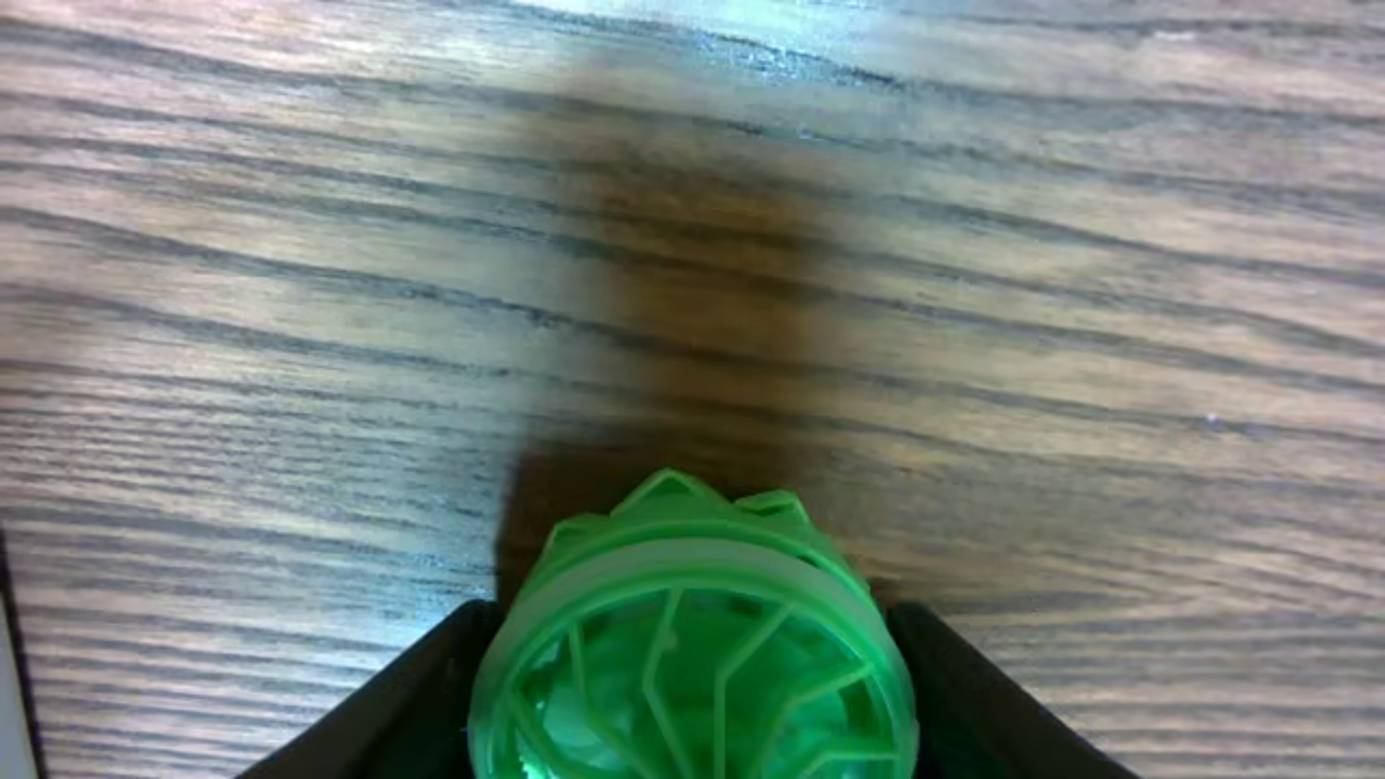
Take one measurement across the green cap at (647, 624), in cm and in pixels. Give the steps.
Real size ≈ 4.2 cm
Edge pixels: (505, 624), (884, 624)
Apparent size = 884 − 505 = 379 px
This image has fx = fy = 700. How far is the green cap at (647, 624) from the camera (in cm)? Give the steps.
Depth = focal length × real size / apparent size = 700 × 4.2 / 379 = 7.8 cm
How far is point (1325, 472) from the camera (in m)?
0.096
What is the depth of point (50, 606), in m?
0.101
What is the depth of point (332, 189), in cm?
8.5
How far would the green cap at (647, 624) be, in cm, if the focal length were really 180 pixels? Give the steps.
Depth = focal length × real size / apparent size = 180 × 4.2 / 379 = 2.0 cm
